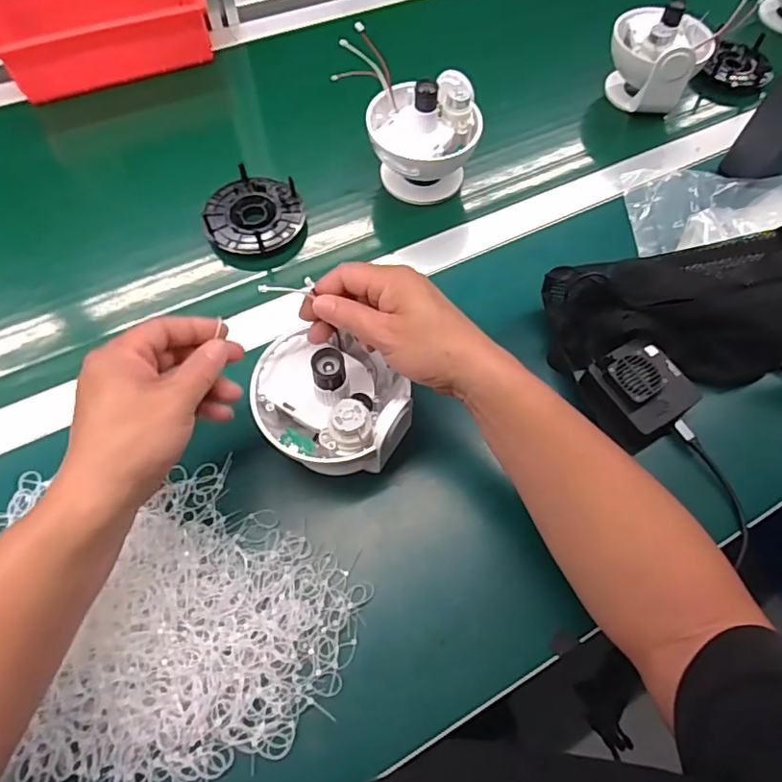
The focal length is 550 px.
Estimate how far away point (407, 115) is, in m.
0.538
